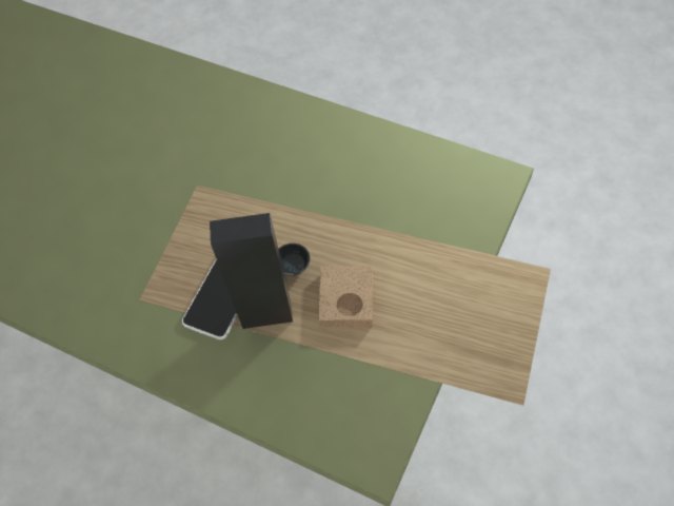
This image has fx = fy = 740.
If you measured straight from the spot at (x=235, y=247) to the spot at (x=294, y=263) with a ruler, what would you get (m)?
0.25
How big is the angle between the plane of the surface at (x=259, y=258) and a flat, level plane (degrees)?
90
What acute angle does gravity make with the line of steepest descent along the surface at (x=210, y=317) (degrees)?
90
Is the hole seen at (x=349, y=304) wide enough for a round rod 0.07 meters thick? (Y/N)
N
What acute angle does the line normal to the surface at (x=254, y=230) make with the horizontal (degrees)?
90
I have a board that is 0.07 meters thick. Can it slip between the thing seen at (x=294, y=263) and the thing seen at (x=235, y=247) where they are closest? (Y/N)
N
